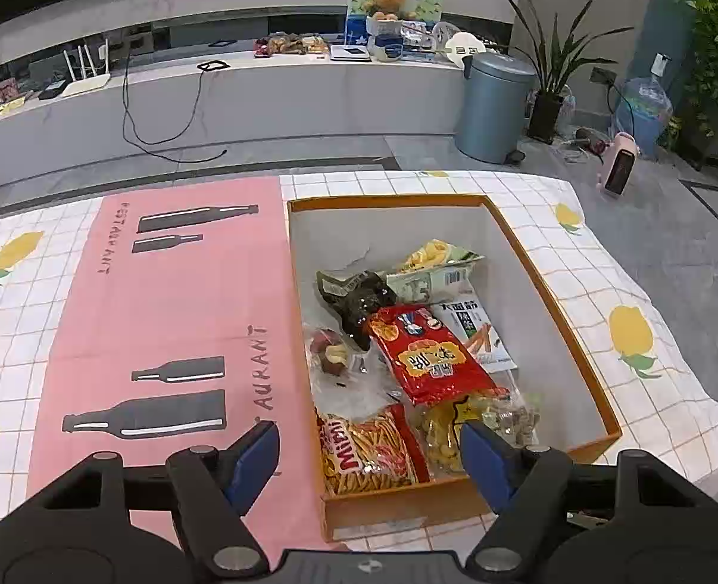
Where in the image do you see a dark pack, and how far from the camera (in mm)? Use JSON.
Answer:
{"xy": [362, 298], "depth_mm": 455}

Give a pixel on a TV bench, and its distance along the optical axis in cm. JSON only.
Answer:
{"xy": [249, 99], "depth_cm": 147.2}

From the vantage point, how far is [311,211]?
0.435 m

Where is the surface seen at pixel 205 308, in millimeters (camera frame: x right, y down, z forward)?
(-168, 17, 467)

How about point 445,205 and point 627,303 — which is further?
point 627,303

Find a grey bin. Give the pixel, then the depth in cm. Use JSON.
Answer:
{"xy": [493, 105], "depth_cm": 144.3}

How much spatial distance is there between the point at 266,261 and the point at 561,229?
0.430m

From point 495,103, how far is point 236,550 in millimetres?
1632

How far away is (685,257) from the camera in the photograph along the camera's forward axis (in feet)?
4.300

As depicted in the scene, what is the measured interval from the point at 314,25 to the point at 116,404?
67.25 inches

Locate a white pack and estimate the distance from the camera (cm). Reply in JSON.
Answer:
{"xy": [472, 325], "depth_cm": 45.4}

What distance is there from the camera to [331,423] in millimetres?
339

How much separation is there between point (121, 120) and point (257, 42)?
24.58 inches

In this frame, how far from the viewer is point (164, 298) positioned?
0.474m

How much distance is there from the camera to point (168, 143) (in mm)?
1514

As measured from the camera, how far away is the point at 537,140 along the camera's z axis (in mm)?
1811

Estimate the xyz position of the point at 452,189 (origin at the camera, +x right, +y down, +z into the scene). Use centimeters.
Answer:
(14.4, -16.1, 67.4)

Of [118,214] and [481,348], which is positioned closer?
[481,348]

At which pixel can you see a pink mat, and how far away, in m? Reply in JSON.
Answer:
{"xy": [171, 313], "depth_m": 0.460}

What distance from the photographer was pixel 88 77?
1384 millimetres

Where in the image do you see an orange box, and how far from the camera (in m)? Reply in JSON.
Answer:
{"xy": [559, 322], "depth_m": 0.338}

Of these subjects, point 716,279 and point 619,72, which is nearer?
point 716,279

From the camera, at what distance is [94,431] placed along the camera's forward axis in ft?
1.156
